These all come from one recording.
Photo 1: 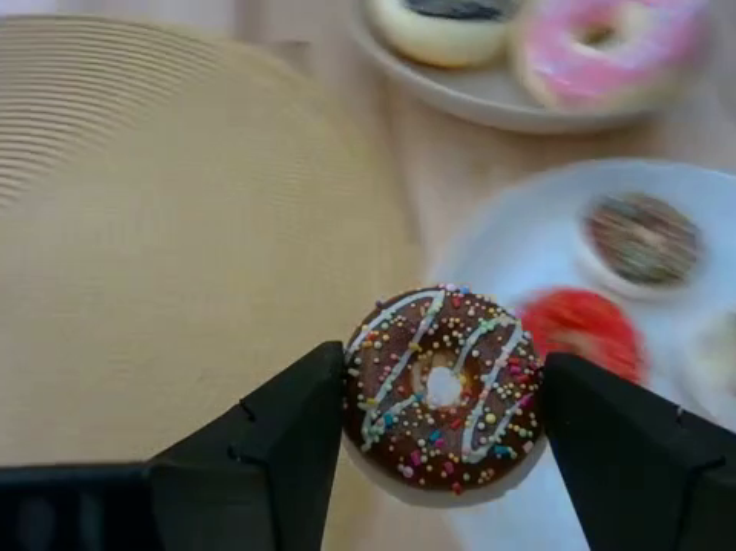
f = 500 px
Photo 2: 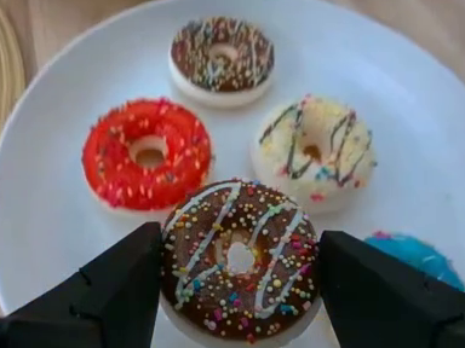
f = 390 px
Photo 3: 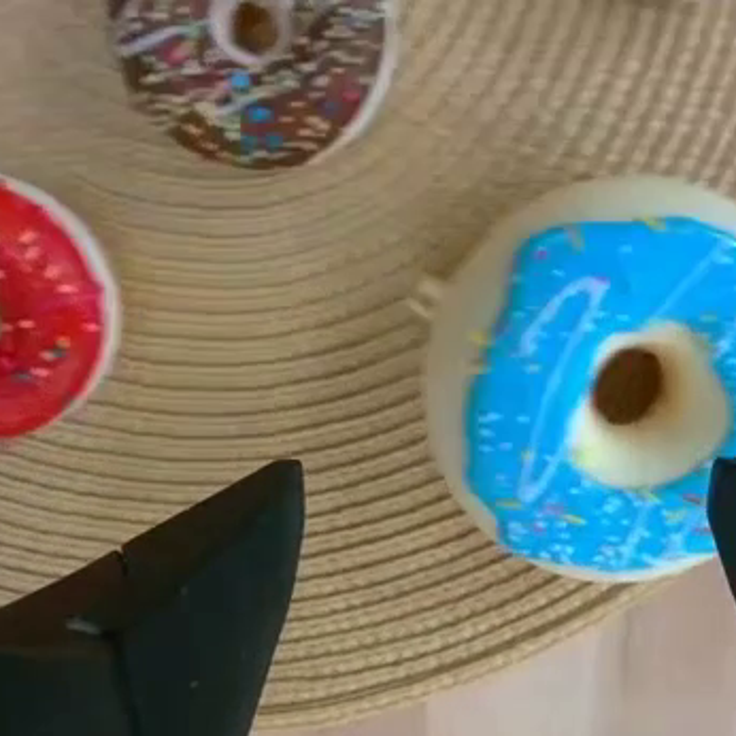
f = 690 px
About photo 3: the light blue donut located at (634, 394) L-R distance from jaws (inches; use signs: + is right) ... 1
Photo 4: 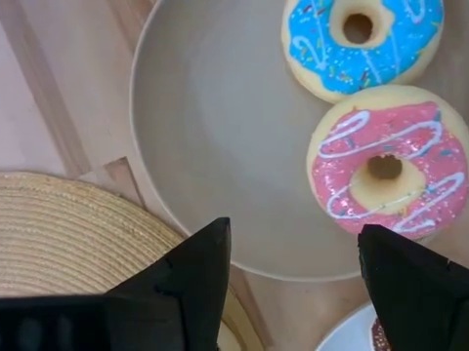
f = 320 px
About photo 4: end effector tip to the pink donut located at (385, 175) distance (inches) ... 3
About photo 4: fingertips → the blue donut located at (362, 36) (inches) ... 5
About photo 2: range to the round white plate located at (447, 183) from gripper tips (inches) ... 4
